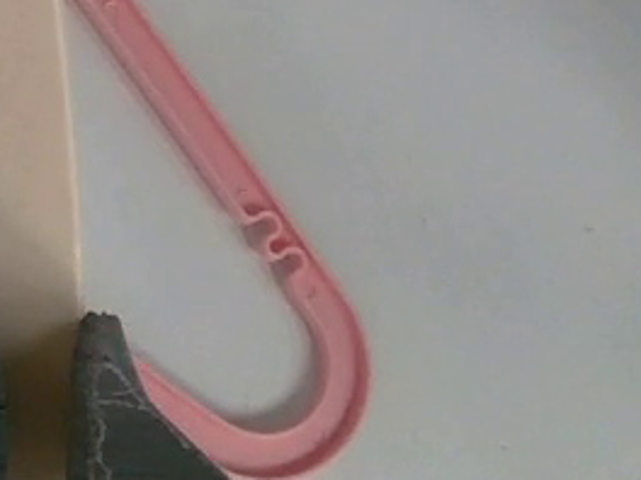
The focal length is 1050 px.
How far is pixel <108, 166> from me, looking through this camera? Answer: The depth is 35.3 cm.
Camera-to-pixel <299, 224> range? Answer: Depth: 37.5 cm.
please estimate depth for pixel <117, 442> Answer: Close to 9.4 cm.
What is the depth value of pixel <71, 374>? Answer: About 11.4 cm from the camera.
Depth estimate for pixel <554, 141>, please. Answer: Pixel <554, 141> sits about 43.1 cm away.
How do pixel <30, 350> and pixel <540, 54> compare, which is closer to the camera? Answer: Going with pixel <30, 350>.
